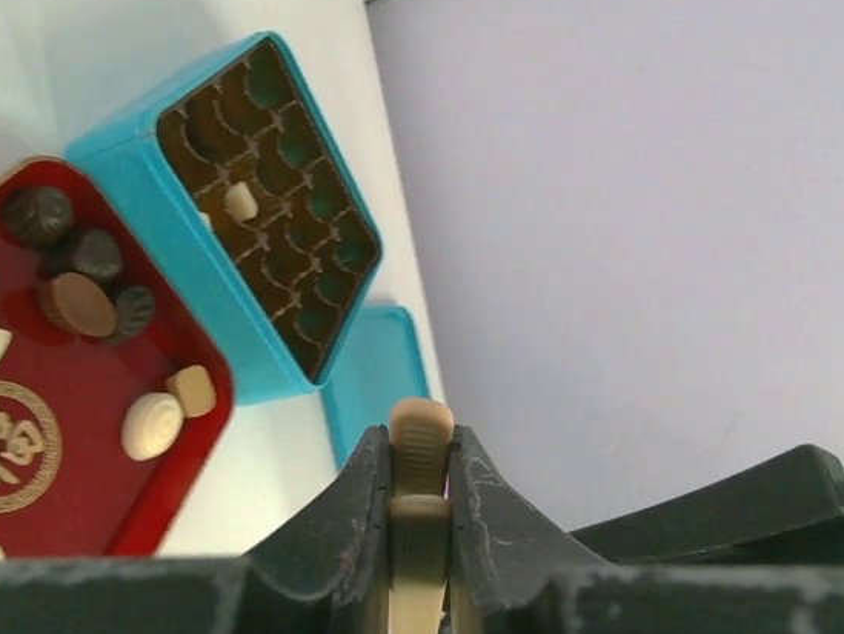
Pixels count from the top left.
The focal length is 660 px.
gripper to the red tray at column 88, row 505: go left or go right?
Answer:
left
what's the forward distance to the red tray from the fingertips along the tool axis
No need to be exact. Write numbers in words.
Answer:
six centimetres
